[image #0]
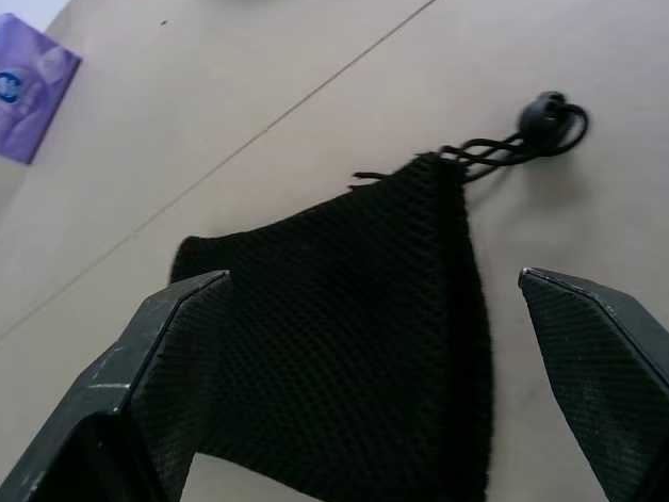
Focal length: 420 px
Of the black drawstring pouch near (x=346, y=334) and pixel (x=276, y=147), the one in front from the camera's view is the black drawstring pouch near (x=346, y=334).
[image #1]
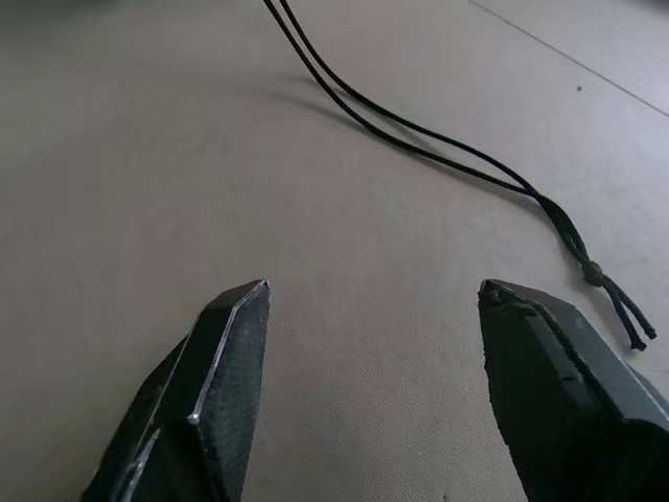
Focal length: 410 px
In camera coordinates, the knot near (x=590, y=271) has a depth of 146 mm.
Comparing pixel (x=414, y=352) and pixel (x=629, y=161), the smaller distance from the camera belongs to pixel (x=414, y=352).
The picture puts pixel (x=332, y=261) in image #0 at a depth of 157 mm.
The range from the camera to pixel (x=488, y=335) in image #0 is 127 mm.
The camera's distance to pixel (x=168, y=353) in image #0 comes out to 67 mm.
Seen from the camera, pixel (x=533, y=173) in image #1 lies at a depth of 171 mm.
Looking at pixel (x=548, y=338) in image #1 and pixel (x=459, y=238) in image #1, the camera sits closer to pixel (x=548, y=338) in image #1.
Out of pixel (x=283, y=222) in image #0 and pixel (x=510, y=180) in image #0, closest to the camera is pixel (x=510, y=180) in image #0.
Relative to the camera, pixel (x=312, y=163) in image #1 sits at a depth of 156 mm.
